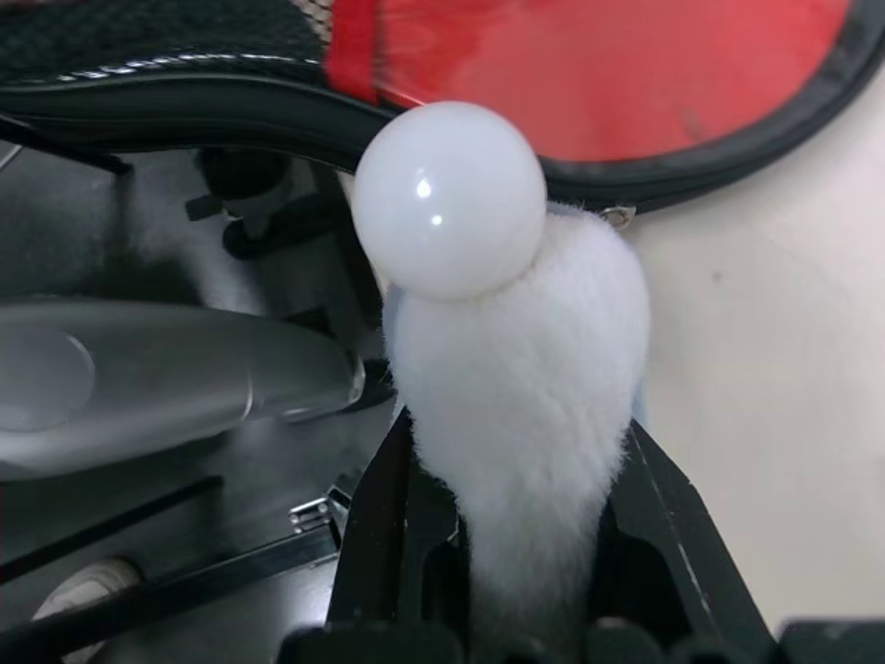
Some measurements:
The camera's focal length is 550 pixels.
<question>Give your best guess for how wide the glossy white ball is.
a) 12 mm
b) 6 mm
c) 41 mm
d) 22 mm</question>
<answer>d) 22 mm</answer>
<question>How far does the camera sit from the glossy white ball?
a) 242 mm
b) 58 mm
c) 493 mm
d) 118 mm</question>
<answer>b) 58 mm</answer>
